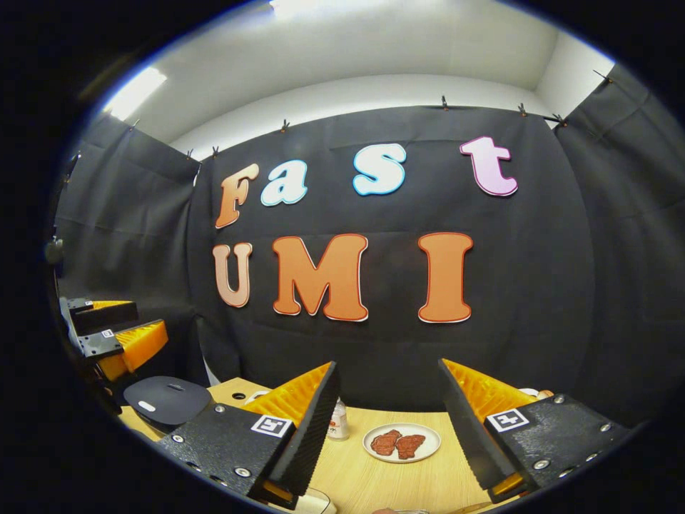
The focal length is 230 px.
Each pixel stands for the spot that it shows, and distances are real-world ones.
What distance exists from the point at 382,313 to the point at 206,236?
92.4 centimetres

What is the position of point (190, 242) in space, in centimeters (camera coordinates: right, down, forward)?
(-76.7, -8.5, 95.1)

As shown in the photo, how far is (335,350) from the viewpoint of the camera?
2.403ft

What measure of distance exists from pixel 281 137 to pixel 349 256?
74.5cm

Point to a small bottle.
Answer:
(335,418)

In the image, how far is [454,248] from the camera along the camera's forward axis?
63.6 cm

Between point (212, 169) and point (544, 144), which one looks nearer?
point (544, 144)

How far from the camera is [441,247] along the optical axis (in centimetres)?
65.1

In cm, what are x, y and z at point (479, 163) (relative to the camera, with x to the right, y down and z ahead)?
(47.0, -39.0, 64.5)

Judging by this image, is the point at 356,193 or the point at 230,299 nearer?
the point at 356,193

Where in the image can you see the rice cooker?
(165, 398)

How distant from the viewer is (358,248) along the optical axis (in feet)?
2.423

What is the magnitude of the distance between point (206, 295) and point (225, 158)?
0.796m

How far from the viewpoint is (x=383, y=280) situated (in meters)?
0.700

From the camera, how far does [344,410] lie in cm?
45.7

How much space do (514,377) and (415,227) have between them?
67.3cm

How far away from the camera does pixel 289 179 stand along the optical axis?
861 mm

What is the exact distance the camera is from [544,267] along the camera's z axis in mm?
515

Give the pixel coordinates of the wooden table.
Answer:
(380, 479)

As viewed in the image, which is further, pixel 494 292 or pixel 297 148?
pixel 297 148
